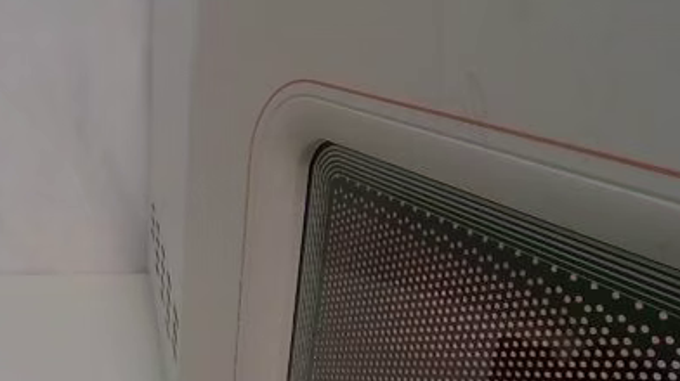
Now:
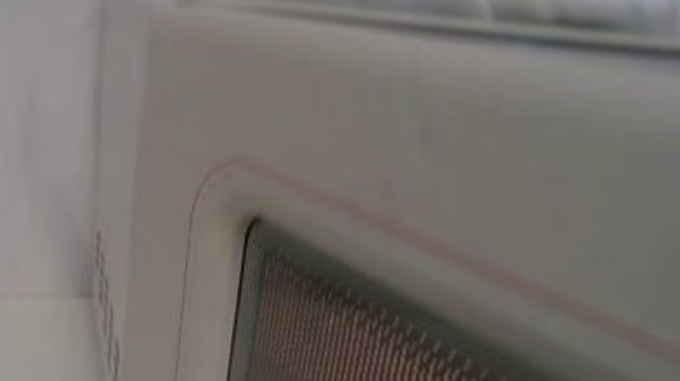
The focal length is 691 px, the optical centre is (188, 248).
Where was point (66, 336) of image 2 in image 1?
[124, 312]
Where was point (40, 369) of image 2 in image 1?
[98, 345]
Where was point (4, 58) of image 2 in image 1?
[52, 28]
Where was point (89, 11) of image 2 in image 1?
out of view
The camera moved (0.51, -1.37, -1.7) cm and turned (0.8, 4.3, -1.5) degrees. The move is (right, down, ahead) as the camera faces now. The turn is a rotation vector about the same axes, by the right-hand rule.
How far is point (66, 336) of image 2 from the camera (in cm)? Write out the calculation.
In image 1: (124, 312)
Lens distortion: small
With the camera's turn undone = (124, 312) rotated by (-0.8, -4.3, 1.5) degrees = (69, 320)
Parallax in y = 320 − 336 = -16 px
Pixels from centre = 320 − 248 = 72 px
Depth = (focal length × move down − pixels from centre × move ahead) / parallax = (691 × (-1.37) − 72 × (-1.7)) / (-16) = (-946.67 − (-122.4)) / (-16) = -824.27 / (-16) = 51.5 cm
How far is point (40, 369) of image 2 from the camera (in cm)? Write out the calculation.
In image 1: (98, 345)
Lens distortion: small
With the camera's turn undone = (98, 345) rotated by (-0.8, -4.3, 1.5) degrees = (42, 353)
Parallax in y = 353 − 369 = -16 px
Pixels from centre = 353 − 248 = 105 px
Depth = (focal length × move down − pixels from centre × move ahead) / parallax = (691 × (-1.37) − 105 × (-1.7)) / (-16) = (-946.67 − (-178.5)) / (-16) = -768.17 / (-16) = 48.0 cm
